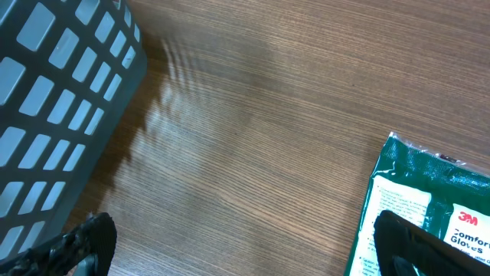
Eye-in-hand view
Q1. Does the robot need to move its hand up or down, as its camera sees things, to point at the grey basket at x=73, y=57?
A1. up

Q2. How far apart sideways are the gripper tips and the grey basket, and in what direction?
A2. left: 126 mm

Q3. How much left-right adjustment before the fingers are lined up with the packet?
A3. right: 172 mm

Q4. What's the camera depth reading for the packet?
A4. approx. 235 mm

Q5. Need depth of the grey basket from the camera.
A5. approx. 181 mm

